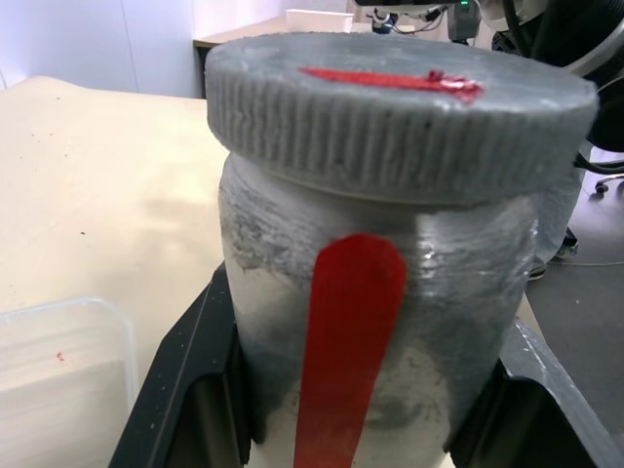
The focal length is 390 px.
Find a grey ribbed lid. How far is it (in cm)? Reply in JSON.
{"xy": [388, 143], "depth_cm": 4.8}
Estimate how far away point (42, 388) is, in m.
0.197
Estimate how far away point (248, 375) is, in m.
0.065
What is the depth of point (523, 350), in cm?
6.3
